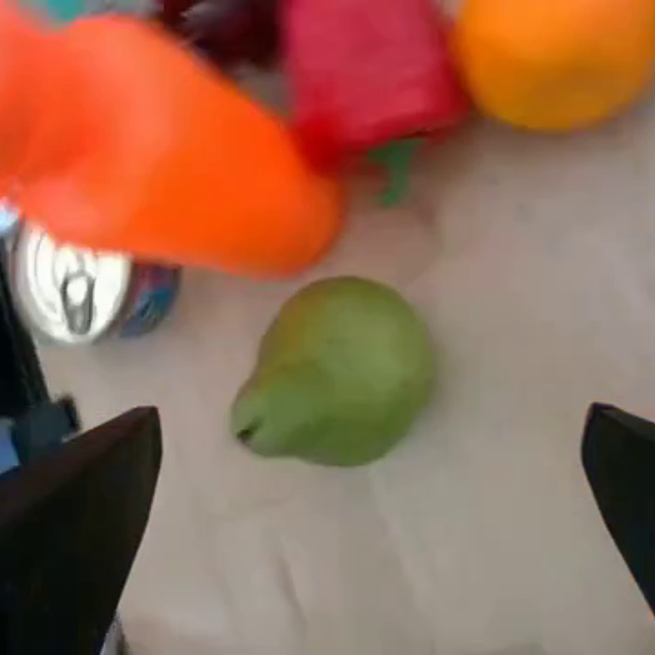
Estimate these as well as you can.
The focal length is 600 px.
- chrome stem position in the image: no chrome stem in this image
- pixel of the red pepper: (362, 66)
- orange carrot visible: 1
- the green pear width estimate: 2.6 inches
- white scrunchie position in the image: not in view
